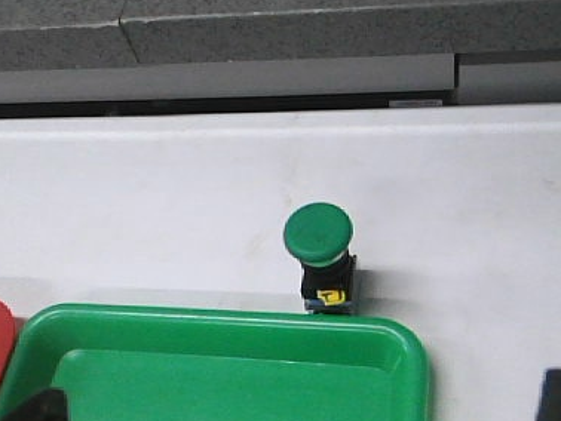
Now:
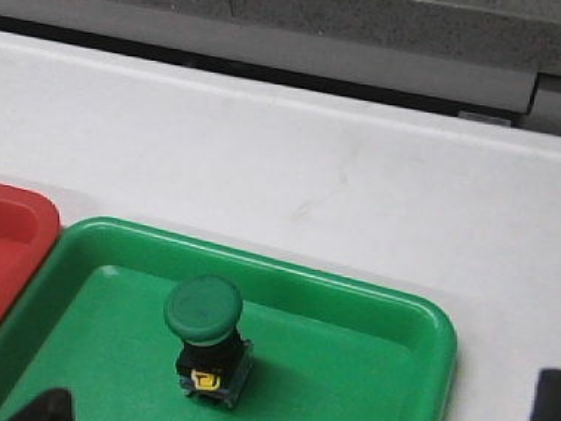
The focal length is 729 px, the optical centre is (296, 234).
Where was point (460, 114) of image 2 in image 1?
[391, 104]
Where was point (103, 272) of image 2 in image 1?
[70, 357]
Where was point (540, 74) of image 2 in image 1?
[457, 54]
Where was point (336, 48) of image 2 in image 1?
[251, 69]
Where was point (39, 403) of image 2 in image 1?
on the gripper
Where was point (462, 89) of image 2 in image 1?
[385, 81]
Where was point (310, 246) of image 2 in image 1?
[269, 283]
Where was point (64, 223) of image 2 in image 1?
[20, 319]
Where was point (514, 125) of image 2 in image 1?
[446, 103]
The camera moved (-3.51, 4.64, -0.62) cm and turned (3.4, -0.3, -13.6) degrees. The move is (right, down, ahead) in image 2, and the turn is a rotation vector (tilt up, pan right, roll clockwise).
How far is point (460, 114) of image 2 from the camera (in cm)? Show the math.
Match in image 1: (391, 104)
Lens distortion: small
Without the rotation = (391, 104) rotated by (-3.4, 0.3, 13.6) degrees = (417, 174)
Shift in y = 174 − 114 = 60 px
Pixels from centre = 174 − 234 = -60 px
Depth = (focal length × move down − pixels from centre × move ahead) / shift = (729 × 4.64 − (-60) × (-0.62)) / 60 = (3382.56 − 37.2) / 60 = 3345.36 / 60 = 55.8 cm
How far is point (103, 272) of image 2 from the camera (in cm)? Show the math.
Match in image 1: (70, 357)
Lens distortion: small
Without the rotation = (70, 357) rotated by (-3.4, 0.3, 13.6) degrees = (44, 344)
Shift in y = 344 − 272 = 72 px
Pixels from centre = 344 − 234 = 110 px
Depth = (focal length × move down − pixels from centre × move ahead) / shift = (729 × 4.64 − 110 × (-0.62)) / 72 = (3382.56 − (-68.2)) / 72 = 3450.76 / 72 = 47.9 cm
